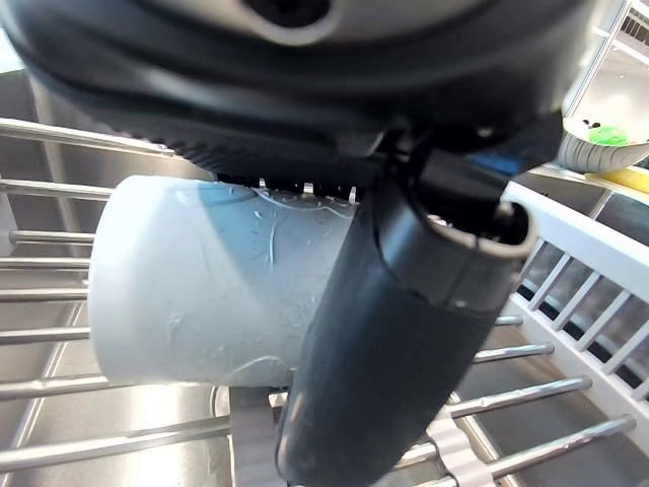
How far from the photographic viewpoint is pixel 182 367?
8.8 centimetres

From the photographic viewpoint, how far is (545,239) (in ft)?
0.76

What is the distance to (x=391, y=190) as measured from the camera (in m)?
0.06

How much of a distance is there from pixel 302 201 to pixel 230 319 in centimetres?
3.9

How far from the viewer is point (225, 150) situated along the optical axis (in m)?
0.06

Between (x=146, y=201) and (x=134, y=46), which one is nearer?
(x=134, y=46)

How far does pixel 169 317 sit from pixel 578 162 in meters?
0.71

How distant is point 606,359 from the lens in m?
0.19

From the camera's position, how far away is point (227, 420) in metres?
0.10

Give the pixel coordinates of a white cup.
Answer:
(193, 285)

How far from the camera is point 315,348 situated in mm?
74

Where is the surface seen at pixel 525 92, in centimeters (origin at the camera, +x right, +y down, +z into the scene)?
(3.0, -2.6, 4.9)

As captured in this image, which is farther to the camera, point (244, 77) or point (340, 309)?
point (340, 309)

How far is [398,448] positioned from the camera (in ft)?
0.25

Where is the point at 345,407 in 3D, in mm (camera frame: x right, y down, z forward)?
(1, 35, 71)

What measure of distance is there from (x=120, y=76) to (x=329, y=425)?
7.9 centimetres

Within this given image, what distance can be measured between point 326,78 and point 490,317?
0.172 ft

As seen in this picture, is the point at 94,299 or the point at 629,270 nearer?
the point at 94,299
